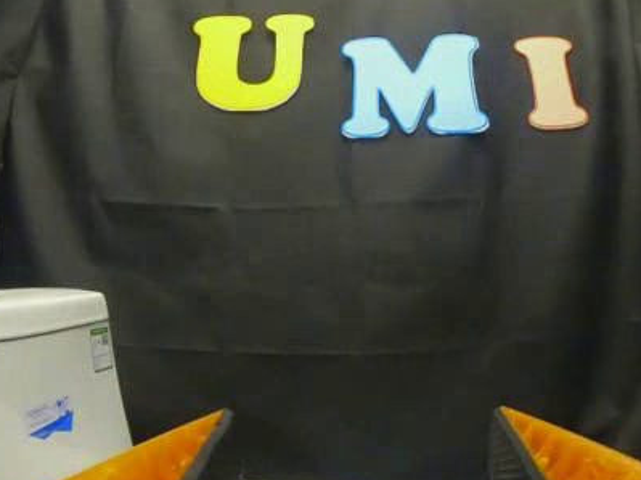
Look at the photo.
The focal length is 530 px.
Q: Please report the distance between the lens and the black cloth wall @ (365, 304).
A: 1.27 m.
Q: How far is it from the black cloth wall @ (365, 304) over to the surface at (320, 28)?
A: Straight line: 0.89 m.
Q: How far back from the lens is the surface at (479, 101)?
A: It's 1.33 m away.
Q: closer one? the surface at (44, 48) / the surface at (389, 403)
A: The surface at (389, 403) is closest.
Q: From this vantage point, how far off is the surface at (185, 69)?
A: Its depth is about 1.41 m.
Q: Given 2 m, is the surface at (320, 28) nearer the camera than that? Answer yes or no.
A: yes
